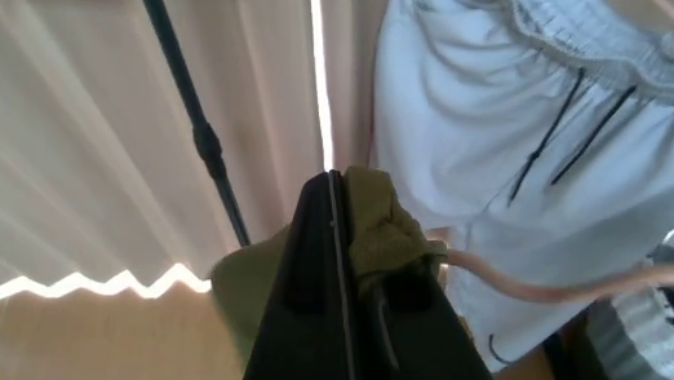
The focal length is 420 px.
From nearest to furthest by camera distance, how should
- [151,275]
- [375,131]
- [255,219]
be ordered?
[375,131] < [255,219] < [151,275]

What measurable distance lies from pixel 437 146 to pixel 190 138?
0.516 metres

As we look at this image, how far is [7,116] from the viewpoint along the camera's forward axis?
2.533 feet

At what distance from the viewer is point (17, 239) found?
1.121 meters

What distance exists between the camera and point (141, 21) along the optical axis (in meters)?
0.656

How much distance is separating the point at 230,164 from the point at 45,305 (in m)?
1.028

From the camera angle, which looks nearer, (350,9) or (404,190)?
(350,9)

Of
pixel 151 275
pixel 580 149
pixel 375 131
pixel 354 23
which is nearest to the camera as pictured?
pixel 580 149

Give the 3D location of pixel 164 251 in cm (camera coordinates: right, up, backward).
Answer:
(-53.5, -19.1, -126.6)

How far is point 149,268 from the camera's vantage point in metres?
1.328

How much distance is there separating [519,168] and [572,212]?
0.276 ft

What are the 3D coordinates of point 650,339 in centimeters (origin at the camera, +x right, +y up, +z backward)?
(58.7, -28.2, -81.6)

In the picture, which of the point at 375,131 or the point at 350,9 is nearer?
the point at 350,9

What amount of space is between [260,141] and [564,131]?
0.584 m

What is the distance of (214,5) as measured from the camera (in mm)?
635

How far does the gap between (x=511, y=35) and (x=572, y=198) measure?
0.207 m

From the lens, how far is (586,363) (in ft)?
3.381

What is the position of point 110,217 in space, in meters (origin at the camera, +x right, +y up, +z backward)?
(-0.598, -0.073, -1.068)

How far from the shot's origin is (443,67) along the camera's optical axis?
61.3 cm

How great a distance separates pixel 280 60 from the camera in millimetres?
712

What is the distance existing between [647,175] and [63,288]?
161.4 cm

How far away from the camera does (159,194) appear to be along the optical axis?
0.949 m

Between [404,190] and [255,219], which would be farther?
[255,219]
